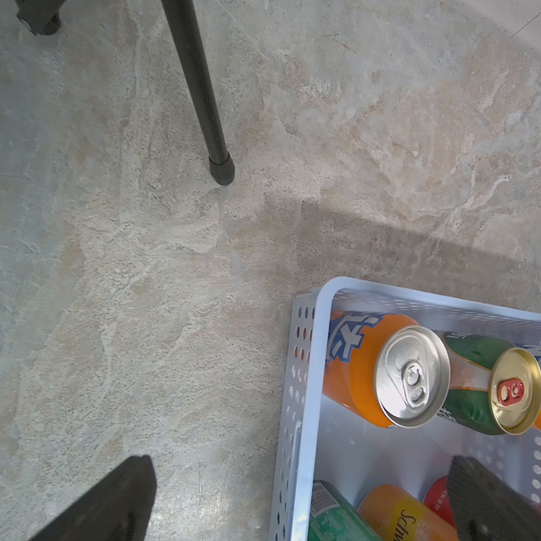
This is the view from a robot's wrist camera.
how far left-right is the dark green-gold can at 495,394 relative to the hand
I need it in mm. 125 mm to the right.
how far left-right is the orange can at 387,360 relative to the hand
I need it in mm. 47 mm to the right.
how far left-right is the bright green can at 342,537 relative to the hand
I need it in mm. 26 mm to the right.
Is the orange can at 387,360 beyond where the jaws end up after a 200 mm advance along their pointing direction? Nope.
Distance the end effector must still advance to come level with the bright green can at 342,537? I need it in mm. 53 mm.
